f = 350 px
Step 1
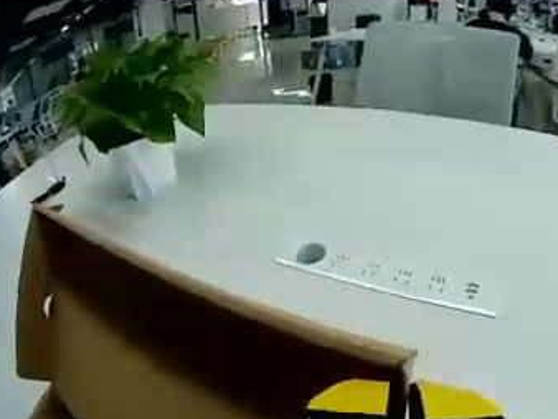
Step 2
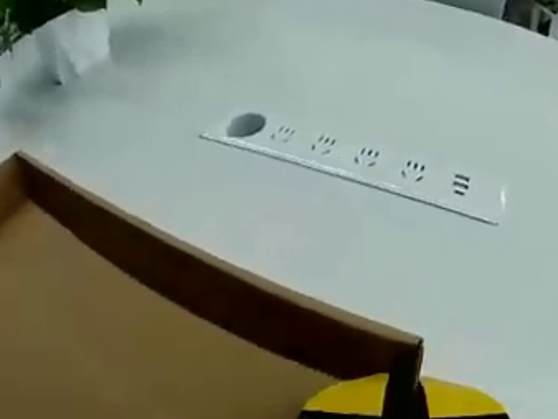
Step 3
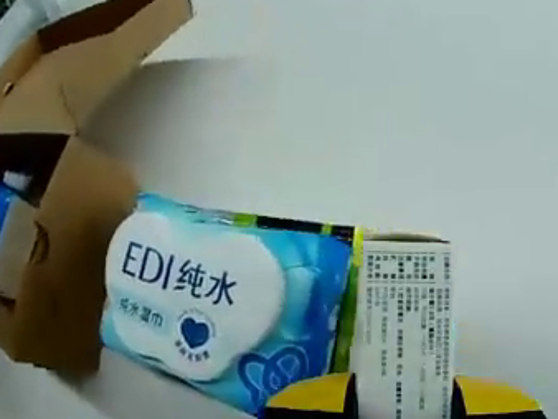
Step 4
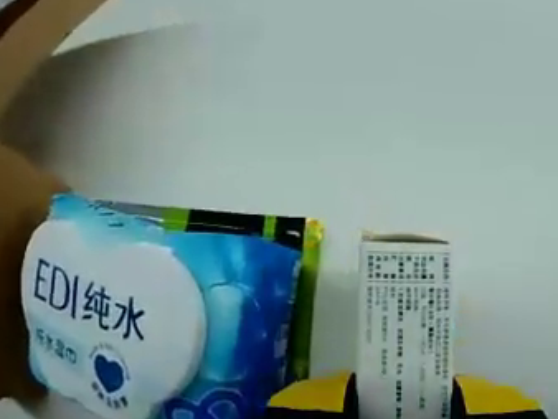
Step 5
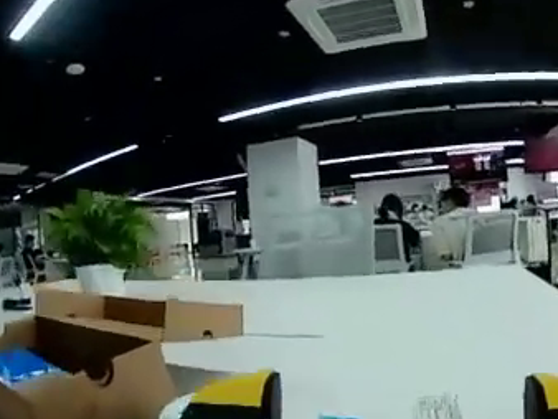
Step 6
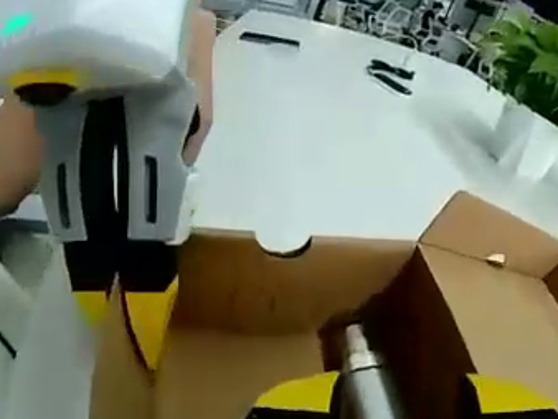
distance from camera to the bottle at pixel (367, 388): 0.178 m.
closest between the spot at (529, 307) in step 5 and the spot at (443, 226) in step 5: The spot at (529, 307) in step 5.
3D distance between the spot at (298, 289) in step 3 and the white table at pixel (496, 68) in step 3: 0.242 m.
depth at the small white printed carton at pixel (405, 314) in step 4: 0.086 m.
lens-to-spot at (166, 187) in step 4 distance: 0.206 m.
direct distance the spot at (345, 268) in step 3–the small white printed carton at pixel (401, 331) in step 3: 0.093 m.
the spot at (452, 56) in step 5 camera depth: 3.114 m.
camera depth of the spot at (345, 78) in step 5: 3.754 m.
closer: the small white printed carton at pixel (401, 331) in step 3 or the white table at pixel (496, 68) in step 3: The small white printed carton.
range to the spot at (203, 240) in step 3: 0.171 m.
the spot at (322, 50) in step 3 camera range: 0.287 m.
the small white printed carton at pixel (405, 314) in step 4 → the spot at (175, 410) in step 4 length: 0.091 m.
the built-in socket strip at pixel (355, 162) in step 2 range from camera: 0.292 m.
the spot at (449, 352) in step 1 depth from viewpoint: 0.292 m.
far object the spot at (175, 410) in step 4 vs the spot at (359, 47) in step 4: The spot at (359, 47) in step 4.
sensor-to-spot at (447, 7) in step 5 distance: 2.344 m.
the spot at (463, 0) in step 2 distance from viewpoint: 0.616 m.
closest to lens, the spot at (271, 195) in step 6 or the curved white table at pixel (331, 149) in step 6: The spot at (271, 195) in step 6.
